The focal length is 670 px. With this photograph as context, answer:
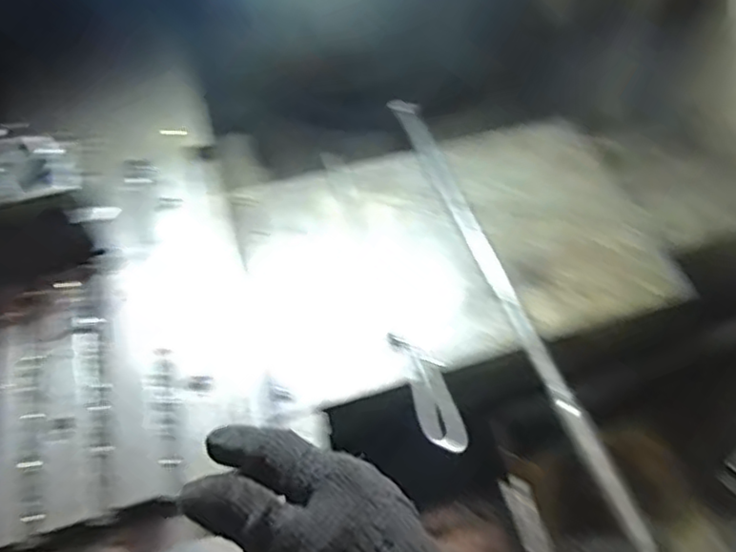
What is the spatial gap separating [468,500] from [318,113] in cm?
54.0

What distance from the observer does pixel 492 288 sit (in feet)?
2.211

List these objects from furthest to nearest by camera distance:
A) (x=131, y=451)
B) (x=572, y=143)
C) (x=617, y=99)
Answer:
(x=617, y=99), (x=572, y=143), (x=131, y=451)

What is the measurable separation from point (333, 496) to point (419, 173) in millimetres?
485

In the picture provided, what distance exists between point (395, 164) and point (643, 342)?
1.128ft

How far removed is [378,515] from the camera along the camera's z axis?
34.5 cm

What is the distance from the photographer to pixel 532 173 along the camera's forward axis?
776 millimetres

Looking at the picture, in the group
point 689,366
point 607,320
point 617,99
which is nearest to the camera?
point 607,320

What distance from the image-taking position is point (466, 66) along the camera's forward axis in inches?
37.63

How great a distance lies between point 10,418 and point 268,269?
24.4cm

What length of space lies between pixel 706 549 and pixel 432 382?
1.243 feet

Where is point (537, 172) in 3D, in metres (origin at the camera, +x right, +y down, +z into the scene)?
(0.202, -0.124, 0.778)

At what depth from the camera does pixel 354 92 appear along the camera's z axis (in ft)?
3.067

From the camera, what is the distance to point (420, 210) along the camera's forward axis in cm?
74.1

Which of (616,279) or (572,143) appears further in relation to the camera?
(572,143)

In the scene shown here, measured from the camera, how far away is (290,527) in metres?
0.343

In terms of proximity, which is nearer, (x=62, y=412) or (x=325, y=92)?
(x=62, y=412)

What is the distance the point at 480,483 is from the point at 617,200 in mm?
365

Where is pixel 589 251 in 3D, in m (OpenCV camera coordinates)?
(0.242, -0.027, 0.710)

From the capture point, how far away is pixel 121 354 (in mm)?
577

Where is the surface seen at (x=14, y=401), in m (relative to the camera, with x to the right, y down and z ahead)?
(-0.275, 0.098, 0.562)

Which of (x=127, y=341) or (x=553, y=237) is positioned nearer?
(x=127, y=341)

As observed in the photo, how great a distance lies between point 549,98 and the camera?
1.013 meters
